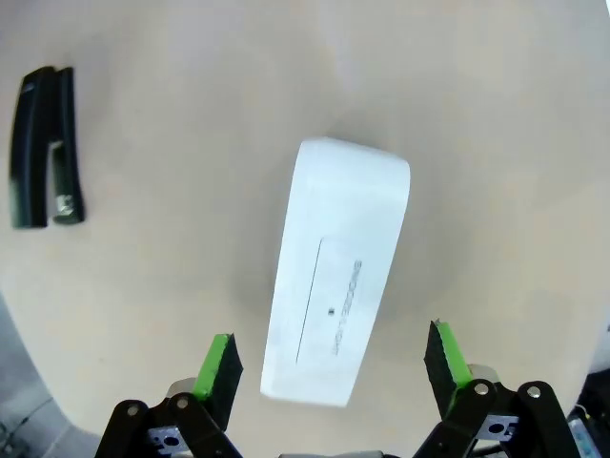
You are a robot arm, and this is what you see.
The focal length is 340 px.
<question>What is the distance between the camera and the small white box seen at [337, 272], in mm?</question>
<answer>Looks like 142 millimeters.</answer>
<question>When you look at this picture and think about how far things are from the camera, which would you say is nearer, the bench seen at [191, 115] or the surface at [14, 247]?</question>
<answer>The bench seen at [191, 115] is the nearer one.</answer>
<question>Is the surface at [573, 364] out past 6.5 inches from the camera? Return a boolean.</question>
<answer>true</answer>
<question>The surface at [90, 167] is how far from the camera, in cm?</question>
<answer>The surface at [90, 167] sits about 21.6 centimeters away.</answer>
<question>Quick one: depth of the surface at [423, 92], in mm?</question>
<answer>It's roughly 181 millimeters from the lens.</answer>
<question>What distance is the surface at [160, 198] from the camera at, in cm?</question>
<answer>Estimated at 21.9 centimeters.</answer>
